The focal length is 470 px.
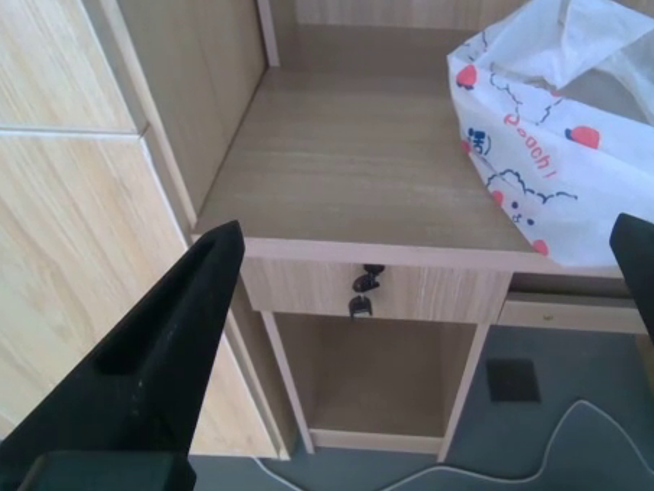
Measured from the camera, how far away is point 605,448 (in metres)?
0.951

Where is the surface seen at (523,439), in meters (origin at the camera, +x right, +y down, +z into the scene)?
(0.428, 0.426, 0.984)

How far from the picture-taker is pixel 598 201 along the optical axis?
0.380 meters

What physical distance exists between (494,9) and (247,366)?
25.63 inches

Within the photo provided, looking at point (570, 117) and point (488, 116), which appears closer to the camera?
point (570, 117)

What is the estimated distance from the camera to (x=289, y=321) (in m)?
0.706

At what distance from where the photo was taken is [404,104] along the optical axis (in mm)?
602

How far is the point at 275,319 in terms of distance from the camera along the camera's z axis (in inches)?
24.76

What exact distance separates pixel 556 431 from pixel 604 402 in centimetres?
13.9

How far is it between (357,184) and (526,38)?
26.0cm

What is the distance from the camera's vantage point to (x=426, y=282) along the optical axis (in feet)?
1.639

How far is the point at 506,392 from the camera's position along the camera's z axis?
1054mm

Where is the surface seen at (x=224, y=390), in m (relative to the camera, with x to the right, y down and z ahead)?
(-0.154, 0.223, 0.742)

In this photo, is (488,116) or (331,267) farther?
(331,267)

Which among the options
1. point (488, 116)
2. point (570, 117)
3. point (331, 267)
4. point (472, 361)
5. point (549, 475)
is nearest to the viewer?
point (570, 117)

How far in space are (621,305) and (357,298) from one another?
0.977ft

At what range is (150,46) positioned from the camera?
387mm

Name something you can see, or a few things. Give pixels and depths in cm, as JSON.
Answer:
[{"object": "shopping bag", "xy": [569, 145], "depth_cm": 39.3}]
